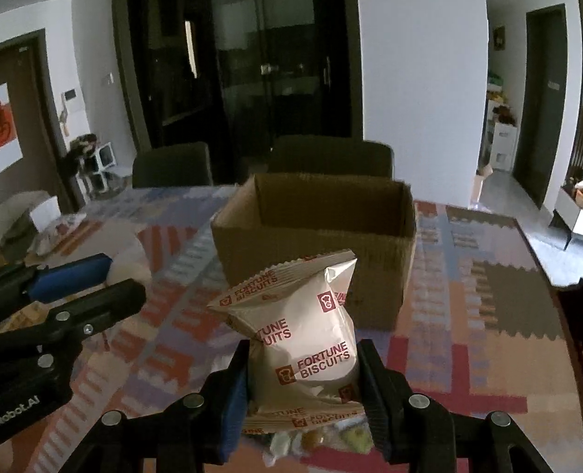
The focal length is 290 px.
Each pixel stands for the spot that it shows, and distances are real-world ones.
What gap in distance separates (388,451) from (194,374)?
13.06 inches

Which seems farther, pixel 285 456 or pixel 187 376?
pixel 187 376

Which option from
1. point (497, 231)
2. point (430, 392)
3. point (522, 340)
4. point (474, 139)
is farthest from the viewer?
point (474, 139)

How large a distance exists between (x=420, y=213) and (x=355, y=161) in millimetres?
238

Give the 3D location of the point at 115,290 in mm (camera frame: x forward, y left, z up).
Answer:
(118, 86, -23)

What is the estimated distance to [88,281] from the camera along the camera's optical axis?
0.457 feet

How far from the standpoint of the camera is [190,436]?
0.058m

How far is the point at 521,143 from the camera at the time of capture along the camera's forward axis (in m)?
2.439

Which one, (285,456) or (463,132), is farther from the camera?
(463,132)

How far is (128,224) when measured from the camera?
720 mm

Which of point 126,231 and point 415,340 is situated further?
point 126,231

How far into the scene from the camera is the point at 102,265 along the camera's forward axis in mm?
147

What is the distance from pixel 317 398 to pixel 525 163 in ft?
11.941

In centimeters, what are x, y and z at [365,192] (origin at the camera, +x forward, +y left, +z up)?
(40.1, -10.6, 6.5)

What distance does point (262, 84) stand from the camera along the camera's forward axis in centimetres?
145.4

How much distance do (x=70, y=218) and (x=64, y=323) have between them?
942 millimetres

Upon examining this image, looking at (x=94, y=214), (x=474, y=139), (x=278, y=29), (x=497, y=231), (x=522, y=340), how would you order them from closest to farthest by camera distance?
(x=522, y=340) < (x=497, y=231) < (x=94, y=214) < (x=474, y=139) < (x=278, y=29)

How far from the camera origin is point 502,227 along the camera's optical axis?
0.532 meters

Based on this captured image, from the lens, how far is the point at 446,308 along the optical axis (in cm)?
36.9

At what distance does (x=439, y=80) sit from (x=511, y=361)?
1256 mm

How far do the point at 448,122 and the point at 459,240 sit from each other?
0.953m

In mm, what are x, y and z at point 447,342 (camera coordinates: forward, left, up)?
(320, -207, -137)

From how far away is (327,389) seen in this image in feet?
0.302
